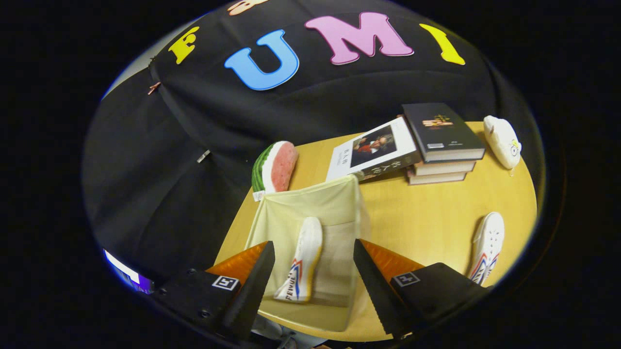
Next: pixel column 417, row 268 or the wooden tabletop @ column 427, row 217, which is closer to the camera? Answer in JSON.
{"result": "pixel column 417, row 268"}
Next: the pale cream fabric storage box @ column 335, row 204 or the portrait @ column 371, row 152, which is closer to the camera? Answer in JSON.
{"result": "pale cream fabric storage box"}
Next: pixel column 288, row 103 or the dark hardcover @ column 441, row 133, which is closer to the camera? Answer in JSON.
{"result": "dark hardcover @ column 441, row 133"}
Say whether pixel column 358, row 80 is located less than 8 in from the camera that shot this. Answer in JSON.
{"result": false}
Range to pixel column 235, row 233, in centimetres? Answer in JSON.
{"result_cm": 58.1}
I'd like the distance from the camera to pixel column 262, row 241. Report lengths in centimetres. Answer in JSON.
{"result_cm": 28.1}
